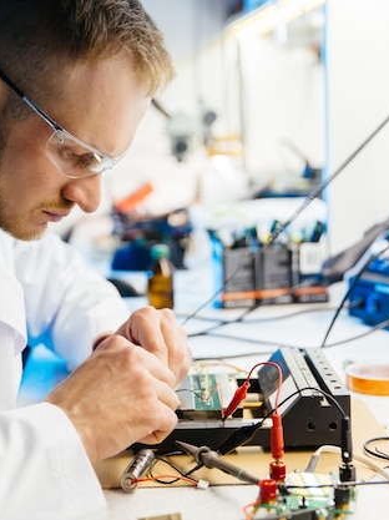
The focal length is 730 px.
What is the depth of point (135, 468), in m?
0.970
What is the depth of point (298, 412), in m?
1.031
